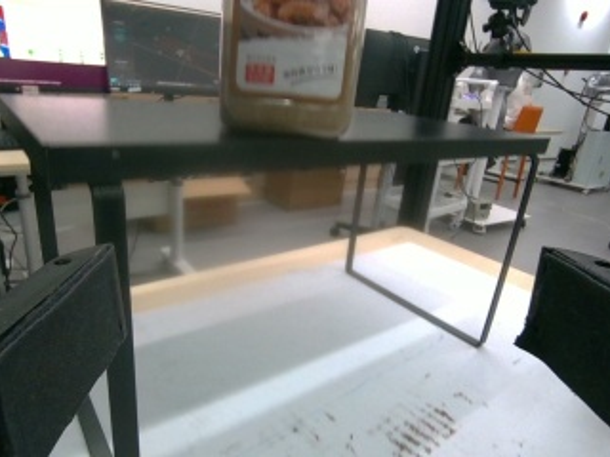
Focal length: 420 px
Along the viewing direction, how far away is the jar @ (292, 61) in m? Number only.
0.192
Of the shelf @ (258, 139) and the spot at pixel (363, 242), which is a longer way from the camera?
spot at pixel (363, 242)
The spot at pixel (86, 362) and the spot at pixel (96, 429): how much farther off is the second one in m? Number only.
0.212
The spot at pixel (447, 235) nearer to the lens than the spot at pixel (403, 437)? (yes/no)
no
Out of the spot at pixel (304, 189) and the spot at pixel (71, 77), which one is the farther away?
spot at pixel (304, 189)
Using depth, how far is the jar @ (292, 61) from the spot at pixel (304, 189) in m? Number only.
2.829
Estimate the true distance between the shelf @ (258, 139) and the spot at pixel (403, 437). (Unit: m) Number only.
0.257
Say how far the spot at pixel (96, 429) is from the spot at pixel (71, 77). (Unit: m) Number only.
1.454
